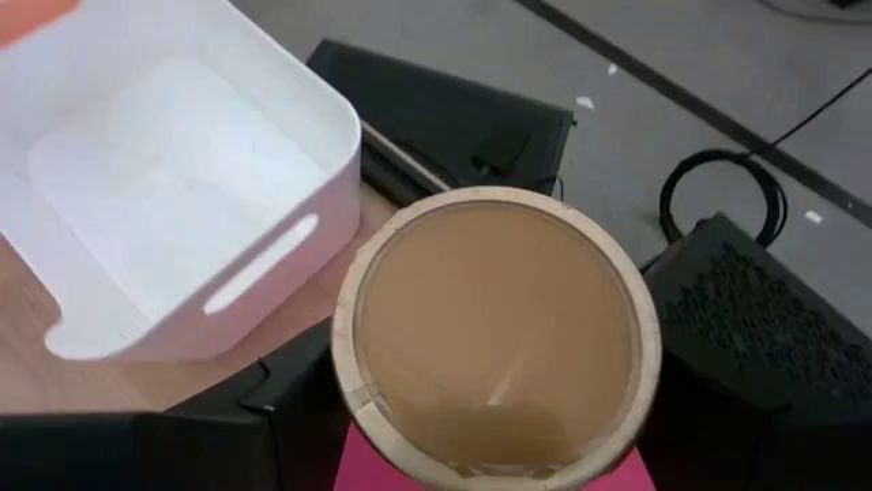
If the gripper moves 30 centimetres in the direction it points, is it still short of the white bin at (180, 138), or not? No.
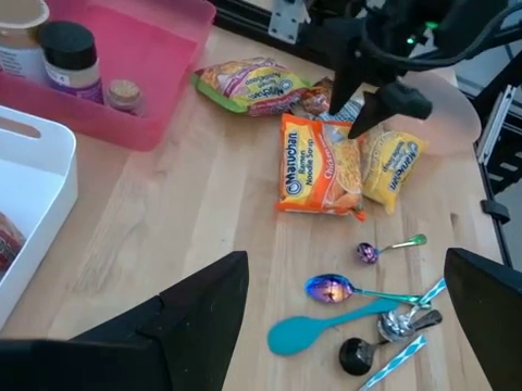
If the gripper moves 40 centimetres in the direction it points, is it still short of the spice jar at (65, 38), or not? No.
